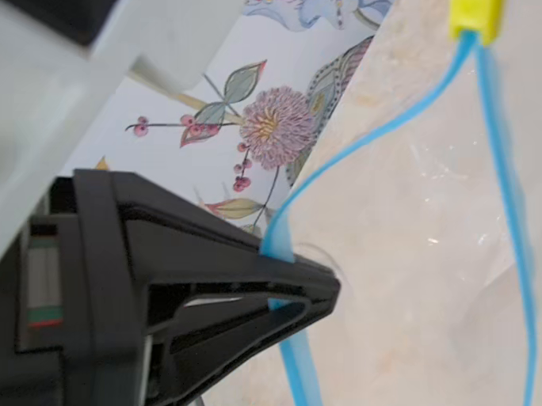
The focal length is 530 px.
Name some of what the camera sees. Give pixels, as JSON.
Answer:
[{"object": "blue zipper strip", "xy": [528, 301]}]

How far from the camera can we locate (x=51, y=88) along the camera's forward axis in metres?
0.12

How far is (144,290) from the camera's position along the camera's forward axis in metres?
0.14

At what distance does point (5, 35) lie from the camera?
4.16 inches

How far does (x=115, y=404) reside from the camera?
0.12 metres

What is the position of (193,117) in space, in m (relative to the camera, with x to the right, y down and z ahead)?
(-0.073, -0.083, 0.616)

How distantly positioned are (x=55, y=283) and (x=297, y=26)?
53.1 centimetres

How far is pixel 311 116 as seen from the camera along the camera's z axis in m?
0.65

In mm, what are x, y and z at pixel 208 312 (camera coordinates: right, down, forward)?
(-18, 33, 181)

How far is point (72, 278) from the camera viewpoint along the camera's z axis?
13.4cm

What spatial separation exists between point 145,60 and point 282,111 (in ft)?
1.75

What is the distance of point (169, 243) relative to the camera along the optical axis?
15.8 cm

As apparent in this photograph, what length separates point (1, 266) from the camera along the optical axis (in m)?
0.13
